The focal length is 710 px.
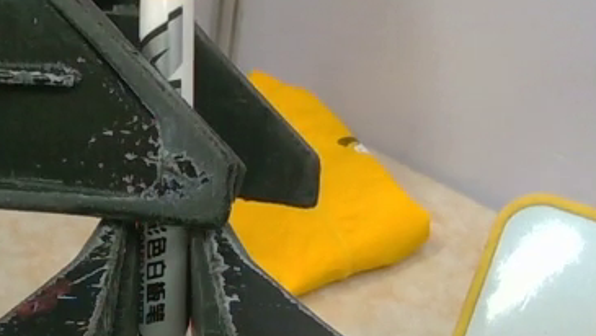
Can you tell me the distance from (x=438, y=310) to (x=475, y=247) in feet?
0.38

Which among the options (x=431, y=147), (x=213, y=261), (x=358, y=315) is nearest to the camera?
(x=213, y=261)

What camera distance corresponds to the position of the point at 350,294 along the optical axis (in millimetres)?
681

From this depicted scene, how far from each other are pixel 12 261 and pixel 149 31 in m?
0.57

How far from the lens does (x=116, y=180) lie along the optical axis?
0.12 m

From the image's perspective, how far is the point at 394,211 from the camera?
2.385ft

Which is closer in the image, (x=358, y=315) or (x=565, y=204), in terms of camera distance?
(x=565, y=204)

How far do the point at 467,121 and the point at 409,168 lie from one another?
0.10 metres

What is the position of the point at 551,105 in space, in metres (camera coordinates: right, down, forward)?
(0.255, -0.066, 0.769)

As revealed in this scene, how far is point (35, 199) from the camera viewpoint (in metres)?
0.12

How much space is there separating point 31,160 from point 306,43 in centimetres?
81.9

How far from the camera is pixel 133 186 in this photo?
0.12 meters

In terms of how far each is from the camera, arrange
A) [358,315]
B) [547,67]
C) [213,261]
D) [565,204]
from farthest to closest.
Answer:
[547,67] → [358,315] → [565,204] → [213,261]

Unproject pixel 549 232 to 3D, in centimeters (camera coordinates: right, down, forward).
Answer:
(13.0, 3.3, 40.1)

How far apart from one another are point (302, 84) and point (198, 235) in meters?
0.85

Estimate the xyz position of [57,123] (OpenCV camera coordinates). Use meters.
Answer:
(-0.043, -0.008, 0.123)

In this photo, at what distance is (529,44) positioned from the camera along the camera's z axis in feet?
2.48

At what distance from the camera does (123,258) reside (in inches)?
4.27

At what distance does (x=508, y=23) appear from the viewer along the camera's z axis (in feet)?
2.50

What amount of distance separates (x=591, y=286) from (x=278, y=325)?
13.62 inches

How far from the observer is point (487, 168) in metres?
0.84

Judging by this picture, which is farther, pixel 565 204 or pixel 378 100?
pixel 378 100

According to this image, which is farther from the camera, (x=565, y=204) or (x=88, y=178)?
(x=565, y=204)
